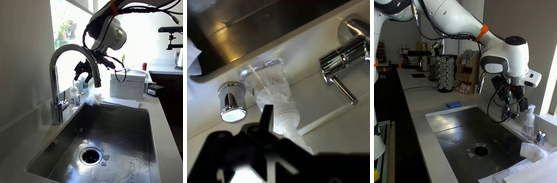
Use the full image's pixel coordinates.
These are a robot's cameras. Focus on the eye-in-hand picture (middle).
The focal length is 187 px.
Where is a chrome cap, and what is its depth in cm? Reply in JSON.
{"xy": [232, 101], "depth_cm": 29.9}
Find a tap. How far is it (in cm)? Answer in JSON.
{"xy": [368, 43], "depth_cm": 28.1}
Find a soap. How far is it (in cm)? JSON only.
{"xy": [277, 83], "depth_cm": 27.7}
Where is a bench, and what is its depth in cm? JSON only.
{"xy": [307, 56], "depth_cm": 34.9}
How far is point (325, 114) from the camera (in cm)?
32.1
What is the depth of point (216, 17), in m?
0.408
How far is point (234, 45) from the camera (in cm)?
38.8
